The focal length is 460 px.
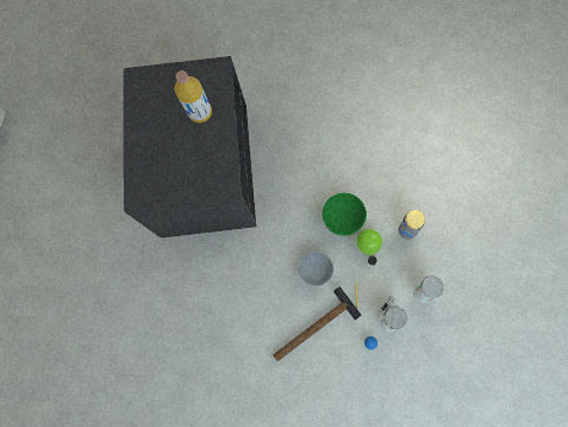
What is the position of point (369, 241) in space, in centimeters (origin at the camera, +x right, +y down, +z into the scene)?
(26.3, 8.7, 137.9)

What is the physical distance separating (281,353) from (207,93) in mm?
789

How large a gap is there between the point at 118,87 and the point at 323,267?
3.241ft

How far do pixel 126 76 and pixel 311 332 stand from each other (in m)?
0.928

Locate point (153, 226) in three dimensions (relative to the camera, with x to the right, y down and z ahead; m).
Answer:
(-0.389, 0.039, 1.388)

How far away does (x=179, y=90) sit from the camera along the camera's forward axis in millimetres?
1189

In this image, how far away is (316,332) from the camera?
137.0cm

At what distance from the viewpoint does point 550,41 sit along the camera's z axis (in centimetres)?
161.6

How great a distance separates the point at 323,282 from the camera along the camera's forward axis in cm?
141.0

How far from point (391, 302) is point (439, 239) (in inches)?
10.34

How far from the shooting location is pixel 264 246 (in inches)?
58.25

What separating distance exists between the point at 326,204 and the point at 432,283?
1.338 ft

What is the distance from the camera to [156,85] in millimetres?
1364

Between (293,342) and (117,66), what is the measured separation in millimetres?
1182

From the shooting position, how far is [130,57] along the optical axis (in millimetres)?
1737

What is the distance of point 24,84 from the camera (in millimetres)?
1739

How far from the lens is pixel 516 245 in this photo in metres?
1.409

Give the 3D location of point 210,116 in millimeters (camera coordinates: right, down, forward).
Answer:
(-207, -273, 1316)
